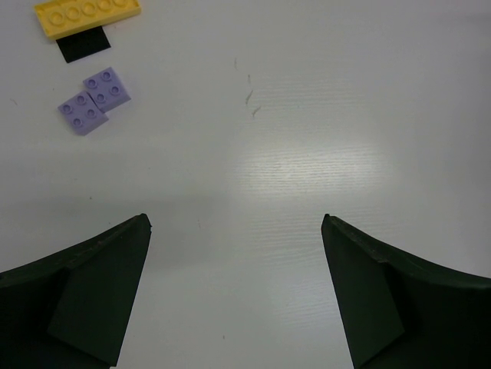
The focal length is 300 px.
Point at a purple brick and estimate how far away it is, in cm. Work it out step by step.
Location: (108, 92)
Edges: (97, 74), (115, 106)
Size in the image = sqrt((115 - 97)^2 + (106 - 74)^2) = 37 px
Physical size ≈ 3.5 cm
Depth = focal length * physical size / size in the image = 300 * 3.5 / 37 = 28.4 cm
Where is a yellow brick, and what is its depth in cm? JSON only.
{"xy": [64, 18], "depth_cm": 29.2}
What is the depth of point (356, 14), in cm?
35.3
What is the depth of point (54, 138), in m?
0.310
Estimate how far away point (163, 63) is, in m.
0.323
